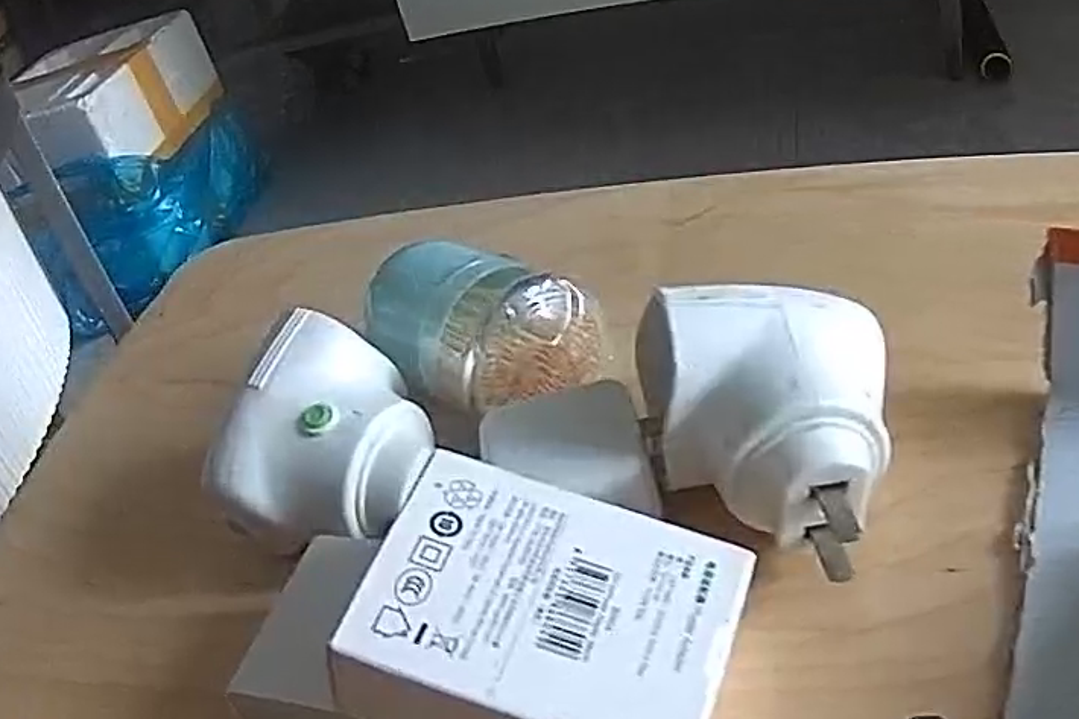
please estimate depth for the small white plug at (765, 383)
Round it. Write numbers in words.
twenty-four centimetres
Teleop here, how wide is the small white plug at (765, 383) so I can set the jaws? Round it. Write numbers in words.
five centimetres
